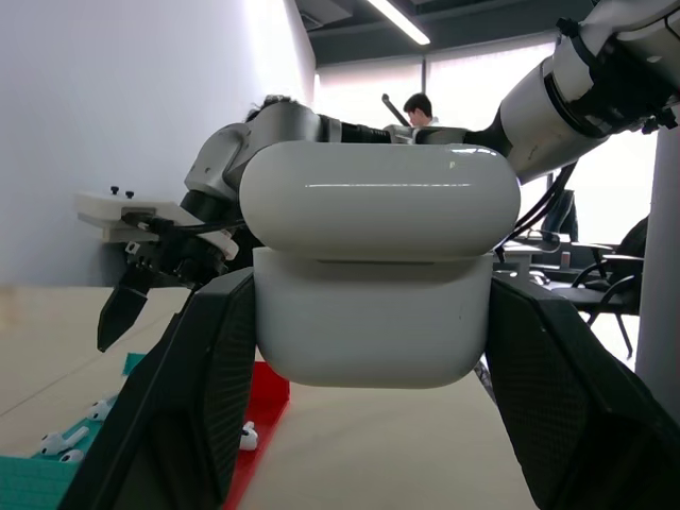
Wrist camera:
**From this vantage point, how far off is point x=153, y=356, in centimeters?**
The camera is 6.4 centimeters from point x=153, y=356.

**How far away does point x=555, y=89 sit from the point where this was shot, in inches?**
Approximately 11.6 inches.

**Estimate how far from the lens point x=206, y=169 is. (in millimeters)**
It's roughly 331 millimeters from the lens.

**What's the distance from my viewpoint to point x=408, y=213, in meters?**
It's 0.074 meters away.

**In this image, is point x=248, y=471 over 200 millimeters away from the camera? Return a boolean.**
true

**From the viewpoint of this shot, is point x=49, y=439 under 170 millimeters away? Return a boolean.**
false

